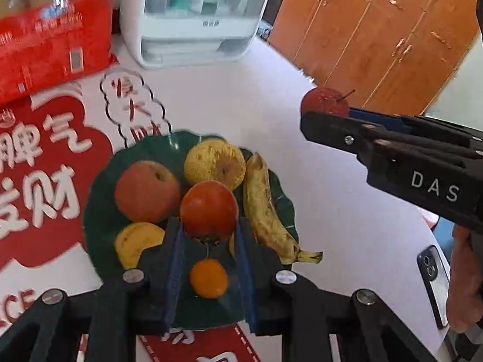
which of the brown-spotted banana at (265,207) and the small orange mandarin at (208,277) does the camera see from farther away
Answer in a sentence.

Depth comparison of the brown-spotted banana at (265,207) and the small orange mandarin at (208,277): the farther is the brown-spotted banana.

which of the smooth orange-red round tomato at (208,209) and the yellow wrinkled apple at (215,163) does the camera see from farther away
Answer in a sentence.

Depth comparison of the smooth orange-red round tomato at (208,209) and the yellow wrinkled apple at (215,163): the farther is the yellow wrinkled apple.

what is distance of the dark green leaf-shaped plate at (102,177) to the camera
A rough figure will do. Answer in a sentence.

The camera sees the dark green leaf-shaped plate at (102,177) at a depth of 28 centimetres.

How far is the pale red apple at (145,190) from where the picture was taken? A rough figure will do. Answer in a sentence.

The estimated depth of the pale red apple at (145,190) from the camera is 25 centimetres.

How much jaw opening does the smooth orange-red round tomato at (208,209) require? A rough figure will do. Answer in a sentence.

A gripper closing on the smooth orange-red round tomato at (208,209) needs an opening of about 3 centimetres.

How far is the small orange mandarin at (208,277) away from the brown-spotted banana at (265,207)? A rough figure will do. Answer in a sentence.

The estimated distance from the brown-spotted banana at (265,207) to the small orange mandarin at (208,277) is 10 centimetres.

